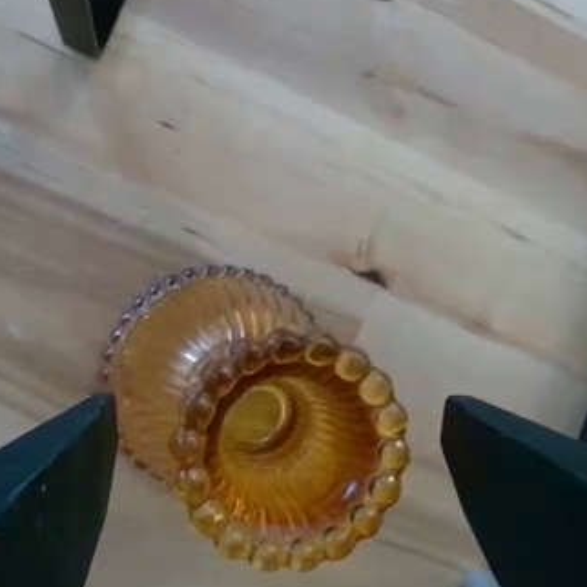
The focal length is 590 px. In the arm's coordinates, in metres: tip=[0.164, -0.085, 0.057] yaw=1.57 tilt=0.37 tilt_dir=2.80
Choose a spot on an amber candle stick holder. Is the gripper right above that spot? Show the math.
Amber candle stick holder: pixel (263, 416)
Going straight down, the gripper lands at: (283, 410)
Offset right in the image ≈ -0.004 m
Offset up in the image ≈ -0.001 m
Image right, in the arm's axes = (cos(yaw), sin(yaw)) = (cos(1.57), sin(1.57)) = (0.001, 1.000)
Image up, in the arm's axes = (-sin(yaw), cos(yaw)) = (-1.000, 0.001)
Move = offset right × image right + offset up × image up = -0.004 × (0.001, 1.000) + (-0.001) × (-1.000, 0.001) = (0.001, -0.004) m
Goal = tip + move = (0.164, -0.085) + (0.001, -0.004) = (0.165, -0.089) m
Distance to move = √(0.001² + (-0.004)²) = 0.004 m
Lined up (within 0.02 m)? 0.004 < 0.02, so yes
